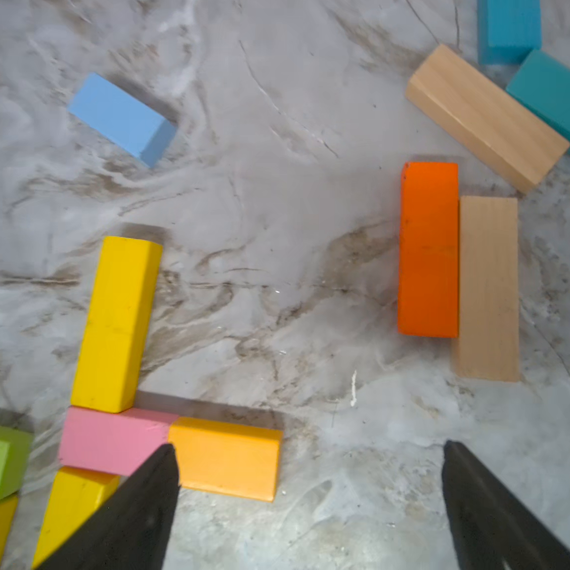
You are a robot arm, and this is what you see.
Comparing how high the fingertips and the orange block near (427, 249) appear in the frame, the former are lower.
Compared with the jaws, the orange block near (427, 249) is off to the right.
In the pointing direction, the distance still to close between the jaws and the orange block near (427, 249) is 103 mm.
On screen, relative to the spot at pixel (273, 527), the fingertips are higher.
